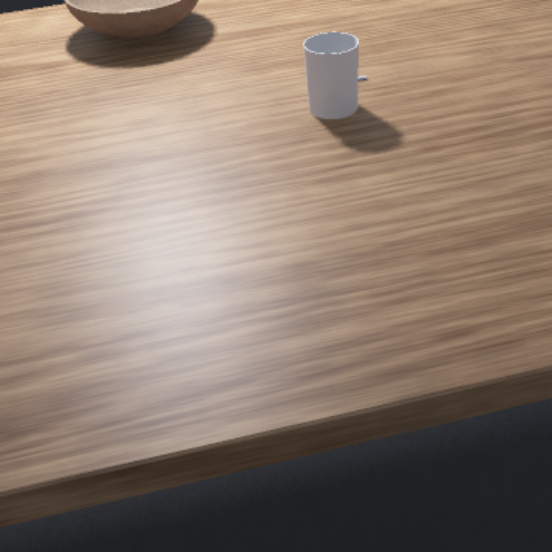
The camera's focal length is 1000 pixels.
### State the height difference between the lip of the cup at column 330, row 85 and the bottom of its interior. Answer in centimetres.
About 6.0 cm

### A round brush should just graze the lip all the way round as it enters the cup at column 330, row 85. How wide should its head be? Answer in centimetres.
About 5.0 cm

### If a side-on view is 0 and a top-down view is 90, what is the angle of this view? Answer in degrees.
About 36 deg

